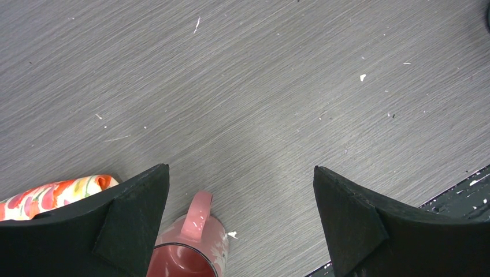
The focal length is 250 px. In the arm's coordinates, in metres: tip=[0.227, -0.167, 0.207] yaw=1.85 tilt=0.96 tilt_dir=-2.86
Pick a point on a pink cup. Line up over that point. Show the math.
Pink cup: pixel (182, 264)
Spot straight below the gripper: (243, 165)
Gap right in the picture ≈ -0.080 m
Gap up in the picture ≈ -0.130 m
Picture right, in the arm's axes = (cos(yaw), sin(yaw)) = (cos(1.85), sin(1.85)) = (-0.276, 0.961)
Picture up, in the arm's axes = (-sin(yaw), cos(yaw)) = (-0.961, -0.276)
Move = gap right × picture right + gap up × picture up = -0.080 × (-0.276, 0.961) + (-0.130) × (-0.961, -0.276) = (0.147, -0.041) m
New position = tip + move = (0.227, -0.167) + (0.147, -0.041) = (0.374, -0.208) m
Distance to move = √(0.147² + (-0.041)²) = 0.153 m
Already lined up (within 0.02 m)? 0.153 ≥ 0.02, so no
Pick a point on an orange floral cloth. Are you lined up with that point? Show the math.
Orange floral cloth: pixel (55, 194)
Spot straight below the gripper: (243, 165)
Gap right in the picture ≈ -0.224 m
Gap up in the picture ≈ -0.035 m
Picture right, in the arm's axes = (cos(yaw), sin(yaw)) = (cos(1.85), sin(1.85)) = (-0.276, 0.961)
Picture up, in the arm's axes = (-sin(yaw), cos(yaw)) = (-0.961, -0.276)
Move = gap right × picture right + gap up × picture up = -0.224 × (-0.276, 0.961) + (-0.035) × (-0.961, -0.276) = (0.095, -0.206) m
New position = tip + move = (0.227, -0.167) + (0.095, -0.206) = (0.322, -0.373) m
Distance to move = √(0.095² + (-0.206)²) = 0.227 m
Lined up (within 0.02 m)? 0.227 ≥ 0.02, so no
